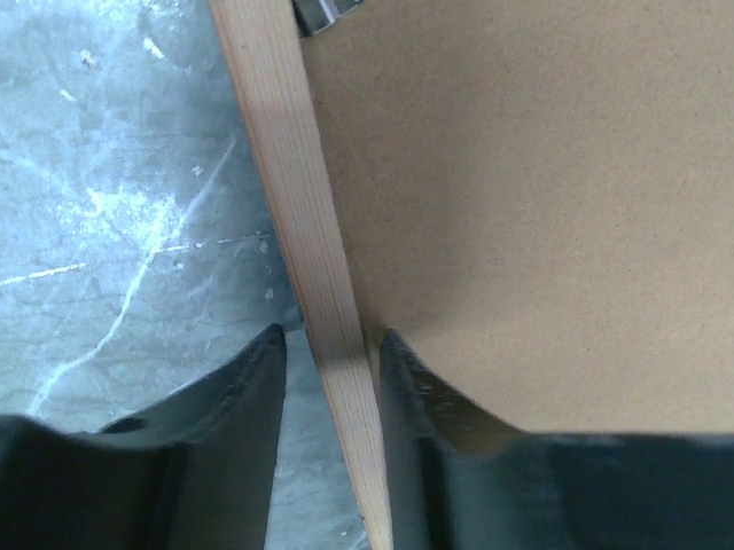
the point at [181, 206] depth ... 127 mm
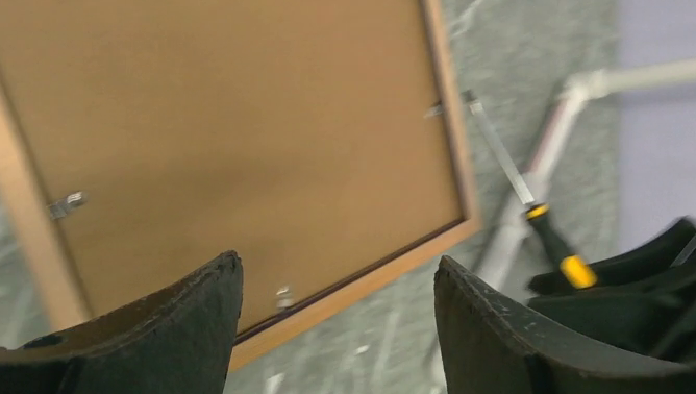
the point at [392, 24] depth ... 373 mm
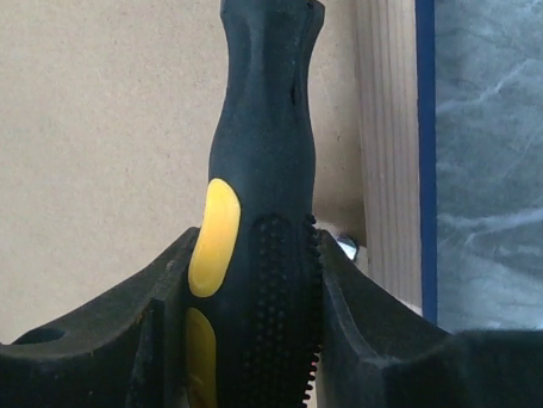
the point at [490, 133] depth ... 131 mm
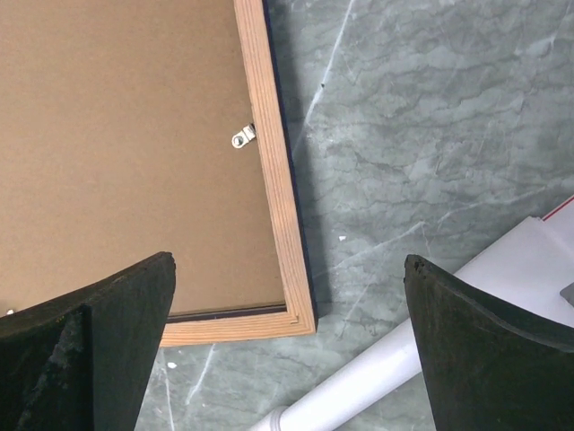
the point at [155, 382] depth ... 309 mm
